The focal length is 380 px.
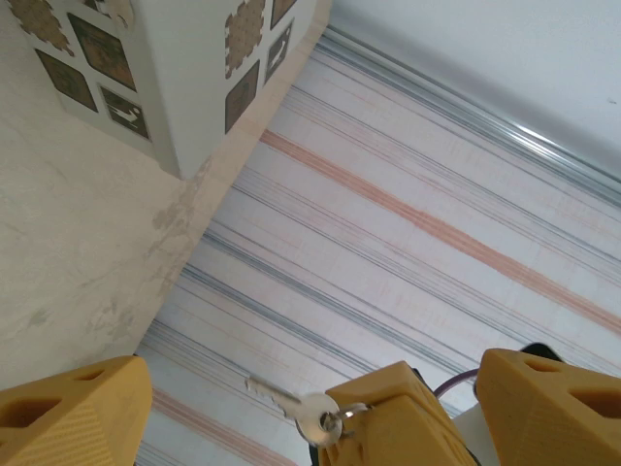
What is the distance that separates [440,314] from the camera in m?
0.727

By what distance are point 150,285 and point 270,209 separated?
27.6cm

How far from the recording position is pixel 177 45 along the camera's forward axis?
14.9cm

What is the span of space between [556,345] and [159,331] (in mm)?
760

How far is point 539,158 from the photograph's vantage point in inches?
30.40

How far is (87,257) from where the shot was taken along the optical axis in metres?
0.335

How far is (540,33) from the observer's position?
2.018 ft

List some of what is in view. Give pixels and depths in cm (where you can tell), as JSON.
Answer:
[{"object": "walls", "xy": [408, 244], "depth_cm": 73.8}, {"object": "key", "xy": [289, 402]}]

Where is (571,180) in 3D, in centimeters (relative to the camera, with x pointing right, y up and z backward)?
(54.5, 10.4, -77.0)

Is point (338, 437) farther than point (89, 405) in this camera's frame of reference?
Yes

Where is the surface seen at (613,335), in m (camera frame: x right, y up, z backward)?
(0.607, -0.207, -0.739)

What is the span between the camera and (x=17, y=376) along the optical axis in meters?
0.324

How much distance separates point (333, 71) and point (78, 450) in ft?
2.620

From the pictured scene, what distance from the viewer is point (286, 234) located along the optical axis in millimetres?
726

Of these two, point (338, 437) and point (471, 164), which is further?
point (471, 164)

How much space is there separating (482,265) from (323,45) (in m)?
0.545

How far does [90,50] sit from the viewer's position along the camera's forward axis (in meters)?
0.163
